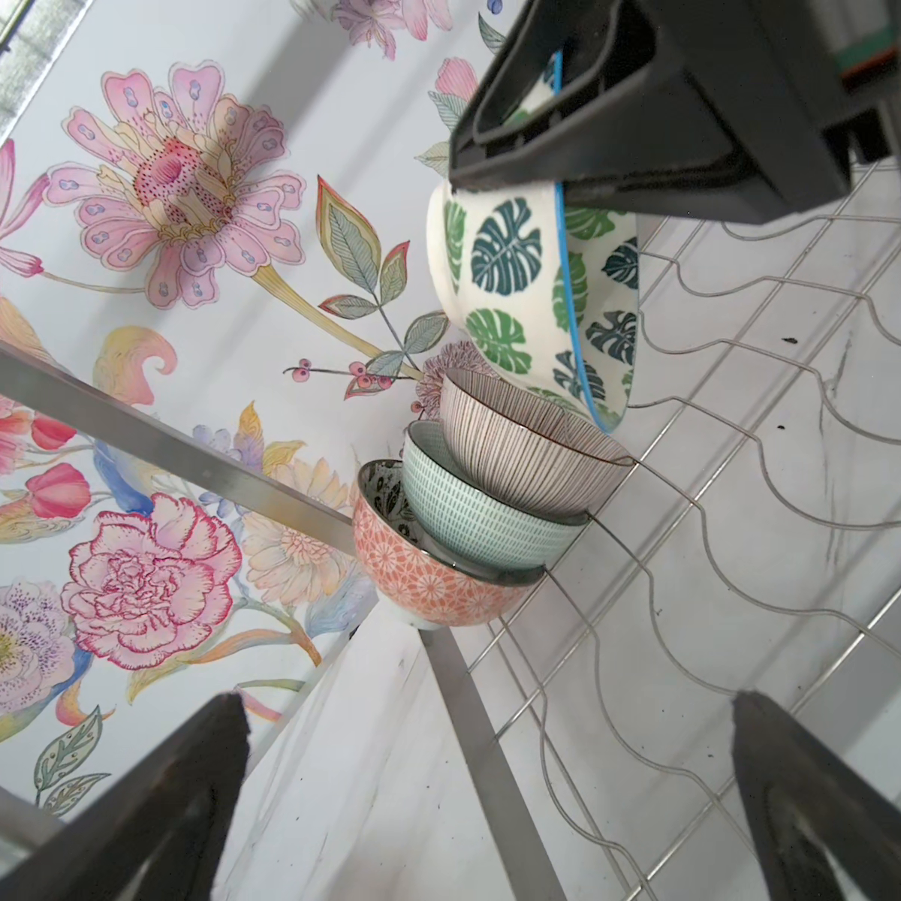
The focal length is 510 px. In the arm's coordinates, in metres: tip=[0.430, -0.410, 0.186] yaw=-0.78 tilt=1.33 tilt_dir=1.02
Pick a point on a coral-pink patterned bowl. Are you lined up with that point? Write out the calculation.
Coral-pink patterned bowl: at (454, 592)
Where the gripper would land if it went straight down: (765, 830)
Gap right in the picture ≈ -0.090 m
Gap up in the picture ≈ 0.091 m
Picture right, in the arm's axes = (cos(yaw), sin(yaw)) = (cos(-0.78), sin(-0.78)) = (0.711, -0.703)
Picture up, in the arm's axes = (-sin(yaw), cos(yaw)) = (0.703, 0.711)
Move = gap right * picture right + gap up * picture up = -0.090 * (0.711, -0.703) + 0.091 * (0.703, 0.711) = (0.000, 0.128) m
Target = tip + move = (0.430, -0.410) + (0.000, 0.128) = (0.430, -0.282) m
Length of the move = sqrt(0.000^2 + 0.128^2) = 0.128 m
Lined up (within 0.02 m)? 0.128 >= 0.02, so no
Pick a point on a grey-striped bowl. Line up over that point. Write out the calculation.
Grey-striped bowl: at (534, 455)
Where the gripper would land if it went straight down: (765, 830)
Gap right in the picture ≈ -0.030 m
Gap up in the picture ≈ 0.129 m
Picture right, in the arm's axes = (cos(yaw), sin(yaw)) = (cos(-0.78), sin(-0.78)) = (0.711, -0.703)
Picture up, in the arm's axes = (-sin(yaw), cos(yaw)) = (0.703, 0.711)
Move = gap right * picture right + gap up * picture up = -0.030 * (0.711, -0.703) + 0.129 * (0.703, 0.711) = (0.069, 0.113) m
Target = tip + move = (0.430, -0.410) + (0.069, 0.113) = (0.499, -0.297) m
Length of the move = sqrt(0.069^2 + 0.113^2) = 0.132 m
Already lined up (within 0.02 m)? 0.132 >= 0.02, so no
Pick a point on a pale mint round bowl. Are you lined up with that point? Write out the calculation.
Pale mint round bowl: at (499, 536)
Where the gripper would land if it went straight down: (765, 830)
Gap right in the picture ≈ -0.063 m
Gap up in the picture ≈ 0.109 m
Picture right, in the arm's axes = (cos(yaw), sin(yaw)) = (cos(-0.78), sin(-0.78)) = (0.711, -0.703)
Picture up, in the arm's axes = (-sin(yaw), cos(yaw)) = (0.703, 0.711)
Move = gap right * picture right + gap up * picture up = -0.063 * (0.711, -0.703) + 0.109 * (0.703, 0.711) = (0.032, 0.122) m
Target = tip + move = (0.430, -0.410) + (0.032, 0.122) = (0.462, -0.288) m
Length of the move = sqrt(0.032^2 + 0.122^2) = 0.126 m
Lined up (within 0.02 m)? 0.126 >= 0.02, so no
